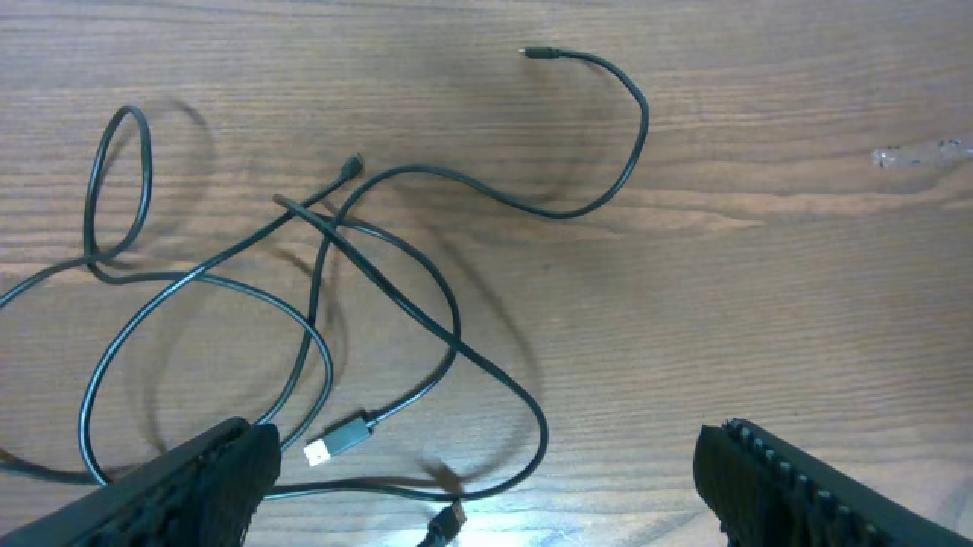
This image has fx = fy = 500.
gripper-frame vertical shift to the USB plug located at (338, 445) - down: 150 millimeters
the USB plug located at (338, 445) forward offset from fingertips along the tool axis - 148 millimeters
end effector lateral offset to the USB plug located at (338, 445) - left: 90 millimeters
